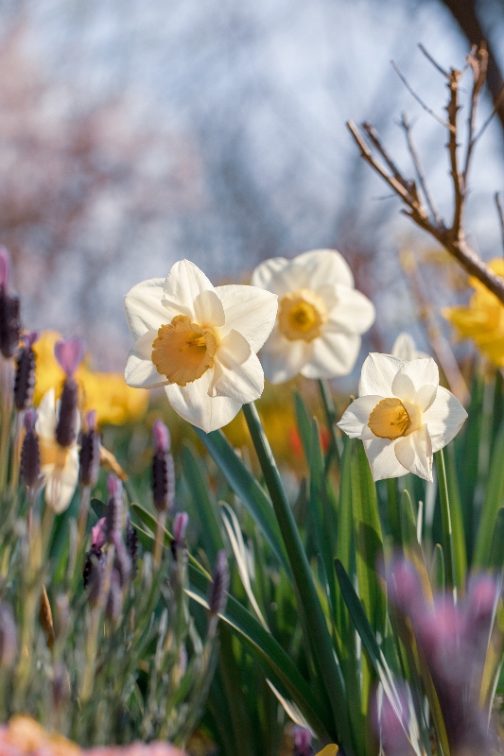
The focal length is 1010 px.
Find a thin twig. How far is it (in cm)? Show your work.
Pixel: (452, 151)
Edges: (452, 68), (458, 236)
Size in the image = sqrt((458 - 452)**2 + (236 - 68)**2) = 168 px
Physical size ~ 10.7 cm
Distance from the camera = focal length * physical size / size in the image = 1010 * 10.7 / 168 = 64.3 cm
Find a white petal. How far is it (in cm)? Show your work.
Pixel: (201, 403)
Edges: (165, 386), (232, 418)
Size in the image = sqrt((232 - 165)**2 + (418 - 386)**2) = 74 px
Physical size ~ 4.0 cm
Distance from the camera = focal length * physical size / size in the image = 1010 * 4.0 / 74 = 54.6 cm
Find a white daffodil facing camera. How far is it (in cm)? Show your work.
Pixel: (199, 343)
Edges: (161, 279), (236, 413)
Size in the image = sqrt((236 - 161)**2 + (413 - 279)**2) = 154 px
Physical size ~ 8.2 cm
Distance from the camera = focal length * physical size / size in the image = 1010 * 8.2 / 154 = 53.8 cm
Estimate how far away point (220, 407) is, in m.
0.55
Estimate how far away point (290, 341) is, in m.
0.73
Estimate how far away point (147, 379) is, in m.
0.54
